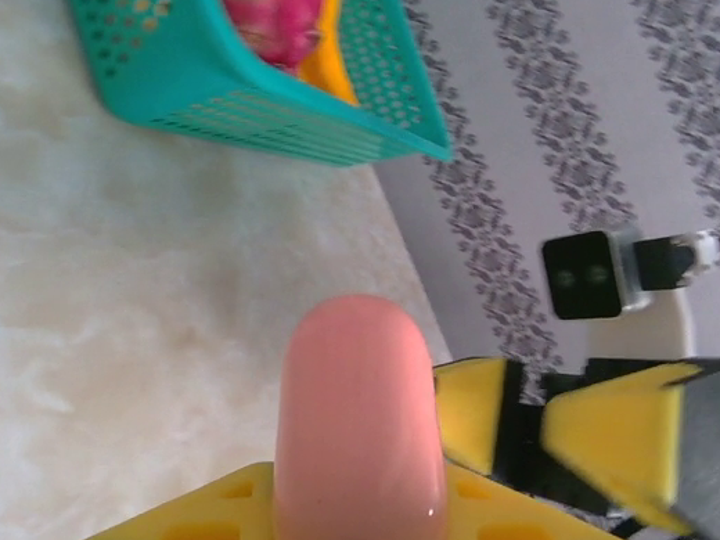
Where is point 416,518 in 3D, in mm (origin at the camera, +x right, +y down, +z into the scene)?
(6, 28, 59)

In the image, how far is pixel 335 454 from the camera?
61 millimetres

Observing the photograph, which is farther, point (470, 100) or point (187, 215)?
point (470, 100)

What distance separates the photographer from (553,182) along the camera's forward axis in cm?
64.7

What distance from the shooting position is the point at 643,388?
0.556ft

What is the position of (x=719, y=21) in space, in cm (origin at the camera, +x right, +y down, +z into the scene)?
(36.0, -24.8, 55.9)

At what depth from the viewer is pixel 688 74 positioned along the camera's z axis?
577mm

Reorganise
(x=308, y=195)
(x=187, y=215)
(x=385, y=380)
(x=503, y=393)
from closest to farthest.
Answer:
(x=385, y=380)
(x=503, y=393)
(x=187, y=215)
(x=308, y=195)

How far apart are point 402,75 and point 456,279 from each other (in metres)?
0.281

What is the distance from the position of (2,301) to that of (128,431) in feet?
0.250

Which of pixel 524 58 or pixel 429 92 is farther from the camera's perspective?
pixel 524 58

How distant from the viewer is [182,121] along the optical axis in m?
0.311

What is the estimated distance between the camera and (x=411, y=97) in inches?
20.85

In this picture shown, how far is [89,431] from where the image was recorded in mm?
223

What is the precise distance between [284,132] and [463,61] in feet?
1.209

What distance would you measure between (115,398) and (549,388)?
0.212m

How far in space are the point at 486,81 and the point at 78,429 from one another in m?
0.581

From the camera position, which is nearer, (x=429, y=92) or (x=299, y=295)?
(x=299, y=295)

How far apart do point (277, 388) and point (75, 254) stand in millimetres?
148

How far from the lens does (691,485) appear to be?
163 millimetres

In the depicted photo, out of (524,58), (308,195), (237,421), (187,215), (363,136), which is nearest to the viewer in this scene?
(237,421)

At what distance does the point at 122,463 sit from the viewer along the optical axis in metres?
0.231

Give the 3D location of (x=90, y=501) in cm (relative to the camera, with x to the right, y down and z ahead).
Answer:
(-10.9, 9.4, 21.3)
